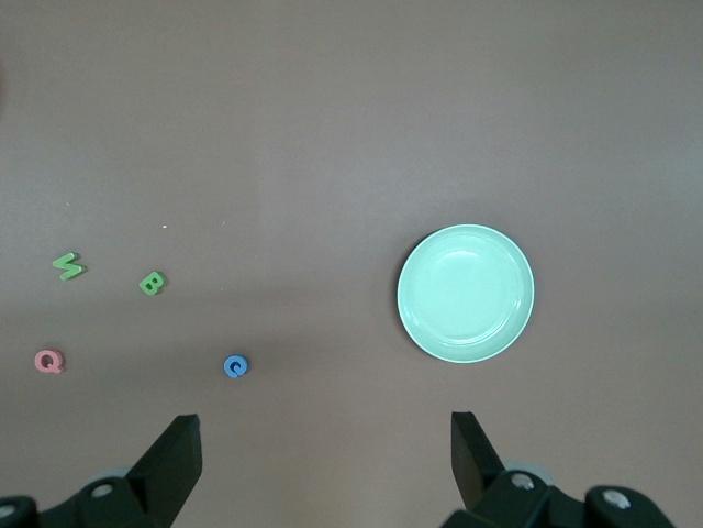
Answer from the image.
Question: Determine the physical width of the mint plate.
1. 0.05 m 2. 0.10 m 3. 0.20 m 4. 0.02 m
Answer: 3.

Question: Along the viewing direction, how far away is the mint plate?
1. 1.10 m 2. 0.35 m 3. 0.20 m 4. 0.62 m
Answer: 4.

